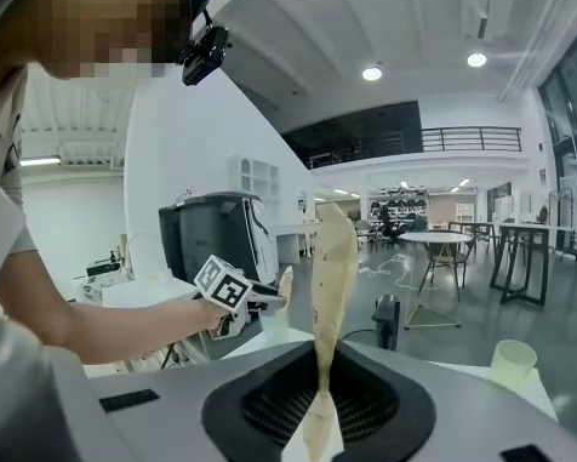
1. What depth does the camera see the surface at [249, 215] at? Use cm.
155.0 centimeters from the camera.
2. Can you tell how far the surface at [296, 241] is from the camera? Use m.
About 3.538 meters.
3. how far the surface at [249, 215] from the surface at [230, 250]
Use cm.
Looks like 33.6 centimeters.
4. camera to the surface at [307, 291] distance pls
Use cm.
The surface at [307, 291] sits about 204.0 centimeters away.
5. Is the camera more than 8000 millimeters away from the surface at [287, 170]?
No.
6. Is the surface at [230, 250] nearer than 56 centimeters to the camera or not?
No.
